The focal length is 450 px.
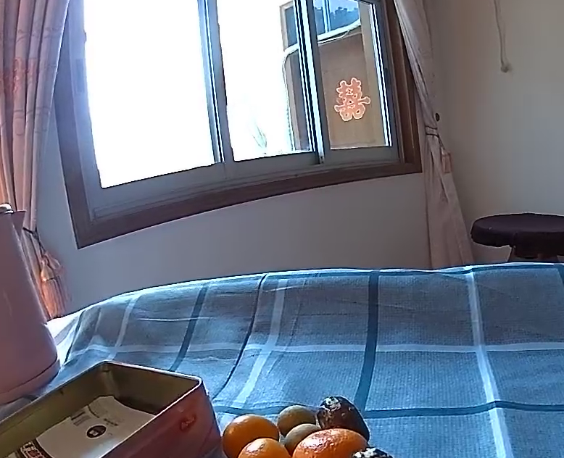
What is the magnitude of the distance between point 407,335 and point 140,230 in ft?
3.667

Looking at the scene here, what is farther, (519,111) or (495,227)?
(519,111)

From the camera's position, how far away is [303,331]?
1.470ft

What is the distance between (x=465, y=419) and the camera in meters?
0.273

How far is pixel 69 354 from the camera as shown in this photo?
0.549 m

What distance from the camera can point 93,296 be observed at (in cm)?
124.8

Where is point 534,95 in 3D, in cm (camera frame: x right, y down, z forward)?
(132.3, -82.9, 211.7)

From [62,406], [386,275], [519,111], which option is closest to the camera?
[62,406]

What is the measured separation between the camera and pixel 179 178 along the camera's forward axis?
152.3 centimetres

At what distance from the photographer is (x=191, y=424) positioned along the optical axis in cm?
28.5

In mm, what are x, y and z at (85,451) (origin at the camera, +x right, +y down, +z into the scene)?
(-172, 170, 312)

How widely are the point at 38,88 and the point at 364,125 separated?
1.667 meters

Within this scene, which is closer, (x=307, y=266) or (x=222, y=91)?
(x=222, y=91)

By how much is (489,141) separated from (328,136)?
1025mm

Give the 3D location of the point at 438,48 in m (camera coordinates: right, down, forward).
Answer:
(0.884, -1.167, 2.479)

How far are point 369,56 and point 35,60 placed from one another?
1.761 meters

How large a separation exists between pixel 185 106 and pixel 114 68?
1.033ft

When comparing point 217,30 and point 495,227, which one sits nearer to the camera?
point 217,30

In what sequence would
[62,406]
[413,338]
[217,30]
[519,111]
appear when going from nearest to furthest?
1. [62,406]
2. [413,338]
3. [217,30]
4. [519,111]

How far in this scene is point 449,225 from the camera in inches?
93.25

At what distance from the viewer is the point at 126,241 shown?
1.332 m

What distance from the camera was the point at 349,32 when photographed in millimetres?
2219

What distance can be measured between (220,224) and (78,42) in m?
0.817
